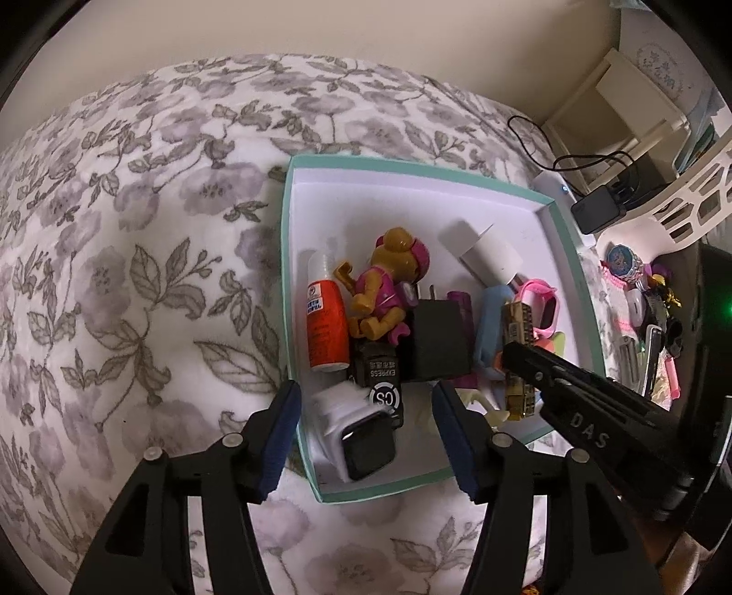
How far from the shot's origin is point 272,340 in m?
0.17

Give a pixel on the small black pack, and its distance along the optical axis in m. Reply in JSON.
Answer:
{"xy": [379, 380], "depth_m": 0.149}

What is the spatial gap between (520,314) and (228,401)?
0.20m

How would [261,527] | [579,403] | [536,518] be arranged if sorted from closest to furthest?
[579,403]
[261,527]
[536,518]

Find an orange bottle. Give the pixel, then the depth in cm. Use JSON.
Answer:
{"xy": [326, 321], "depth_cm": 15.6}

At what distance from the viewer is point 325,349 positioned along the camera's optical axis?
5.99 inches

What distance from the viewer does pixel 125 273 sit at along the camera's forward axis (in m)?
0.15

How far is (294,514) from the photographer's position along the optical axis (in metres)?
0.14

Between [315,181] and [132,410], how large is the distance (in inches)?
8.57

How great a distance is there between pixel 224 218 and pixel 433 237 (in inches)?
6.52

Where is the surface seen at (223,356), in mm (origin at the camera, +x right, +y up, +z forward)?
(-89, -26, 160)

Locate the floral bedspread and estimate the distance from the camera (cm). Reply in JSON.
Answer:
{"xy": [137, 256], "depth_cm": 15.8}

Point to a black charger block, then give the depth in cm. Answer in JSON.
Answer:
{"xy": [438, 339], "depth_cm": 16.5}

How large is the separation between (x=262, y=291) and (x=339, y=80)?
29.3cm

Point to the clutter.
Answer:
(649,321)

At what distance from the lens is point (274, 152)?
0.20 m

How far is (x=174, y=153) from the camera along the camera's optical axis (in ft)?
0.60

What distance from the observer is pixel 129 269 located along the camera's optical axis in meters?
0.15

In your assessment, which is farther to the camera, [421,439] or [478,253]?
[478,253]

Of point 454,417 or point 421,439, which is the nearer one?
point 454,417

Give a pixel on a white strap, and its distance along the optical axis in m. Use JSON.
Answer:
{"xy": [361, 439], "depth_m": 0.131}

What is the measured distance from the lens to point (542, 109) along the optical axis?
1.252ft

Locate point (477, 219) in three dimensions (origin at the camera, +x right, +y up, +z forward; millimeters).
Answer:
(107, 91, 240)
